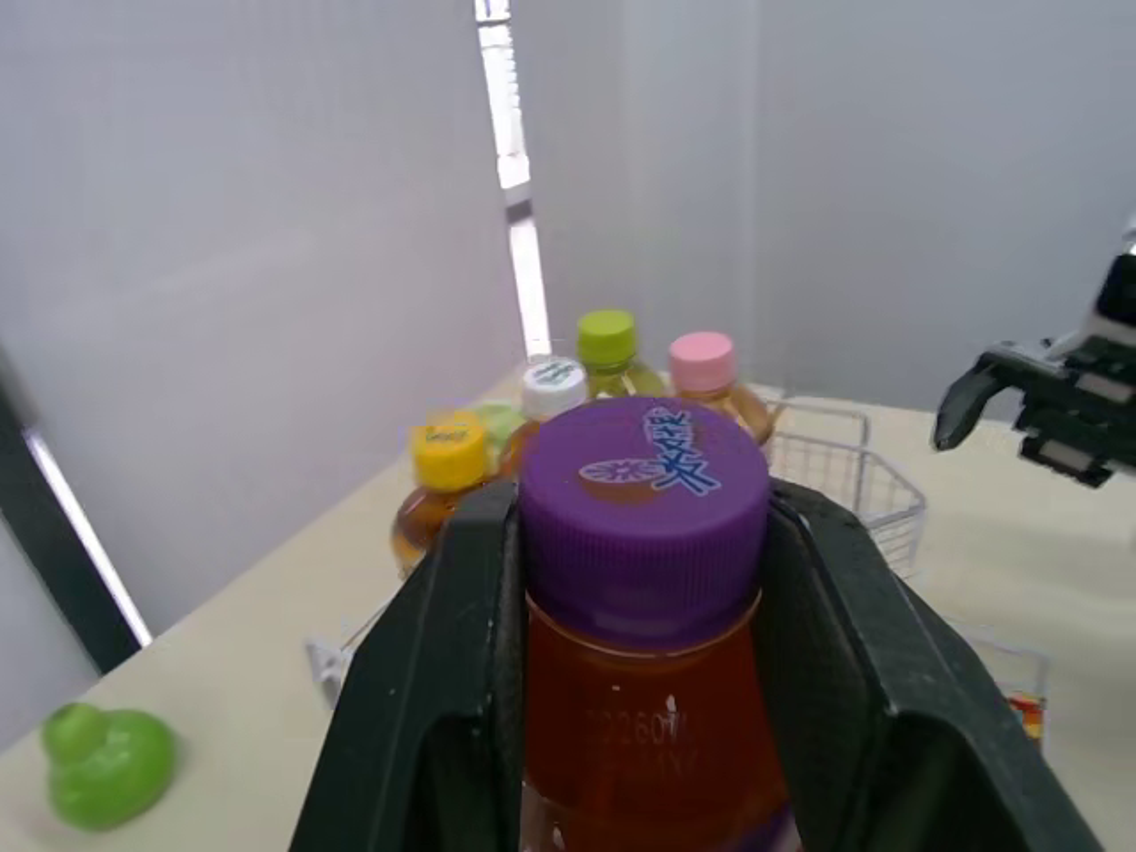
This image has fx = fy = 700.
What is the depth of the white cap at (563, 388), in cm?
31.7
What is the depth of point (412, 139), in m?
0.88
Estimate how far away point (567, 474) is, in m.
0.08
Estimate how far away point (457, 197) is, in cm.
97.0
